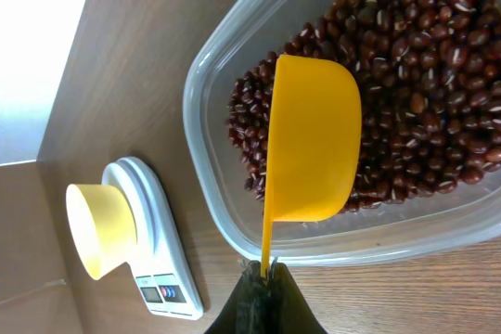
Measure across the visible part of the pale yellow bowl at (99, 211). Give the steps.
Physical size ≈ 10.1 cm
Edges: (88, 184), (116, 266)
Size in the image = √((116 − 88)² + (266 − 184)²) = 87 px
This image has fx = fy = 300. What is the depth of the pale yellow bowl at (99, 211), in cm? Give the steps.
Distance = focal length × physical size / size in the image = 300 × 10.1 / 87 = 34.8 cm
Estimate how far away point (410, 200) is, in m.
0.131
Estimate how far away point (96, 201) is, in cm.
33.7
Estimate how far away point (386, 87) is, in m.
0.129
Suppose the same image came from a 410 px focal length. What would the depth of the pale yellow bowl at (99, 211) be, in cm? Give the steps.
Distance = focal length × physical size / size in the image = 410 × 10.1 / 87 = 47.6 cm
